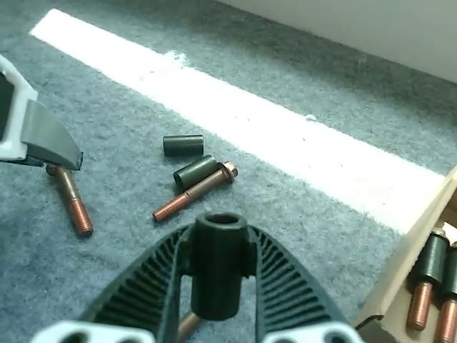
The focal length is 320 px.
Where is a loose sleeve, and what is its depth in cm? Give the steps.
Pixel: (183, 145)
Edges: (163, 146), (203, 145)
Size in pixels = √((203 - 163)² + (146 - 145)²) = 40 px
Physical size ≈ 3.4 cm
Distance from the camera = focal length × physical size / size in pixels = 320 × 3.4 / 40 = 27.2 cm
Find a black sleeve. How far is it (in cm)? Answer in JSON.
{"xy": [216, 274], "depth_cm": 11.7}
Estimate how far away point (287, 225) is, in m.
0.248
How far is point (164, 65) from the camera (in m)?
0.377
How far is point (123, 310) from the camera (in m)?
0.082
